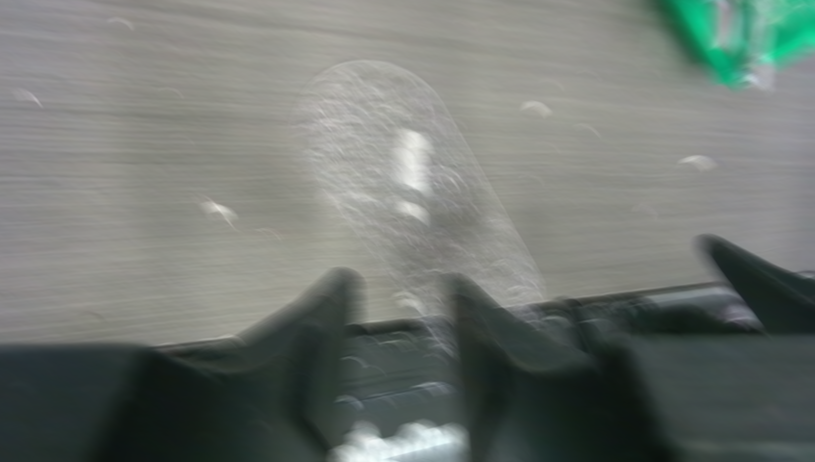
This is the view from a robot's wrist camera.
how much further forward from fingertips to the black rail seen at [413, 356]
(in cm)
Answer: 7.4
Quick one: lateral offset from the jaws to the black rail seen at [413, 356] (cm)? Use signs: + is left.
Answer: -0.8
